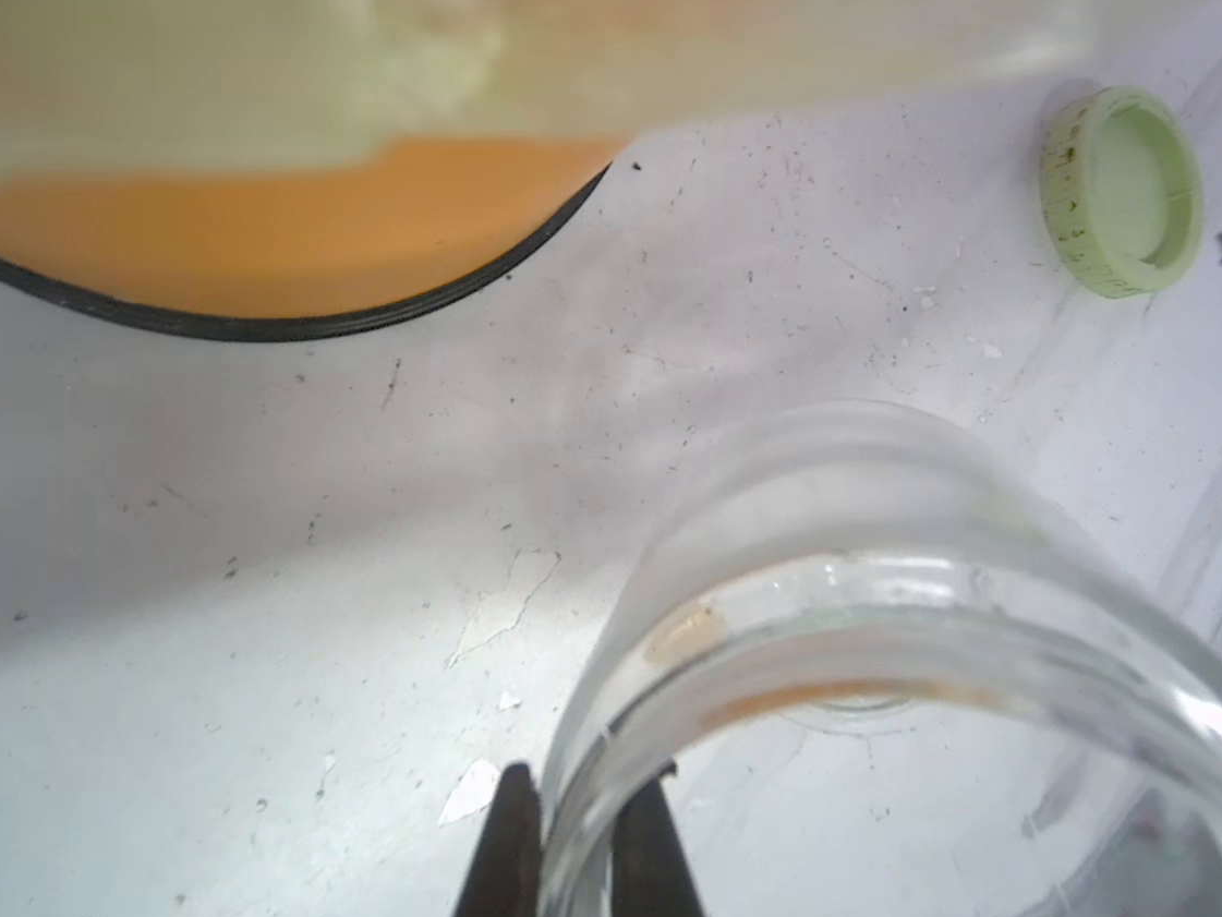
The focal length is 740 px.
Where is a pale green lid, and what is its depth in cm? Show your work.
Position in the image: (1117, 156)
Edges: (1102, 91), (1140, 292)
Span in pixels = sqrt((1140 - 1102)**2 + (292 - 91)**2) = 205 px
Physical span ~ 7.7 cm
Distance = focal length * physical span / span in pixels = 740 * 7.7 / 205 = 27.8 cm
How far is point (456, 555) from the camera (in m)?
0.198
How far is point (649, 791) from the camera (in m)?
0.089
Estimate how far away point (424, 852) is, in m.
0.190
